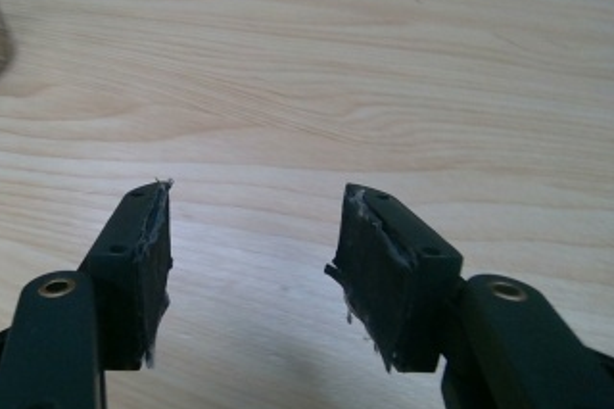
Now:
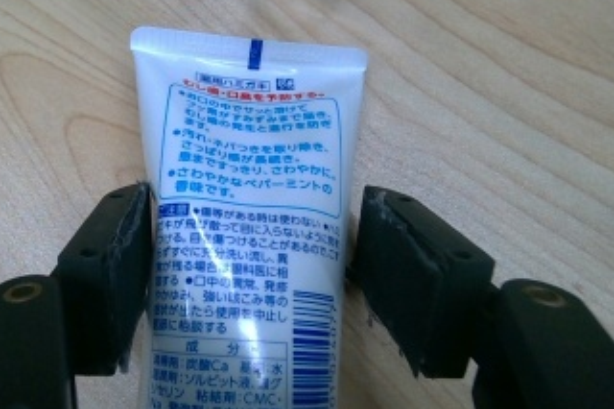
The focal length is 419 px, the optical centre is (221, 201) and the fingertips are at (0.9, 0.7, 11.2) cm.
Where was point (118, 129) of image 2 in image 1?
out of view
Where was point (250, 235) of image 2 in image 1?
out of view
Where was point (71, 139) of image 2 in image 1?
out of view
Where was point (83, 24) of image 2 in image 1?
out of view
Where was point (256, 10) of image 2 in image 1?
out of view
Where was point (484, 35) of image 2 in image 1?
[6, 123]
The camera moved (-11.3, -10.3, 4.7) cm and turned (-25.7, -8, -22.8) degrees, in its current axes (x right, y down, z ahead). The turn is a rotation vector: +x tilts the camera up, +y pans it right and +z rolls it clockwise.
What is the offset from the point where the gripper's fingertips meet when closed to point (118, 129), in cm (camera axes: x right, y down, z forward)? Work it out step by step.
Same point in image 1: out of view, so can't triangulate
Depth by eye ≈ 11.7 cm
Right of the camera = (x - centre x) * depth / focal length = (118 - 221) * 11.7 / 419 = -2.9 cm
Down from the camera = (y - centre y) * depth / focal length = (129 - 201) * 11.7 / 419 = -2.0 cm
Offset = (right, down, depth) - fingertips = (-2.9, -2.0, 11.7) - (0.9, 0.7, 11.2) = (-3.8, -2.7, 0.5) cm
Between the fingers? no
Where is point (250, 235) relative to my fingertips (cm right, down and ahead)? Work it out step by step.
Same point in image 1: out of view, so can't triangulate
Depth by eye ≈ 8.4 cm
Right of the camera = (x - centre x) * depth / focal length = (250 - 221) * 8.4 / 419 = 0.6 cm
Down from the camera = (y - centre y) * depth / focal length = (235 - 201) * 8.4 / 419 = 0.7 cm
Offset = (right, down, depth) - fingertips = (0.6, 0.7, 8.4) - (0.9, 0.7, 11.2) = (-0.3, 0.0, -2.8) cm
Between the fingers? maybe
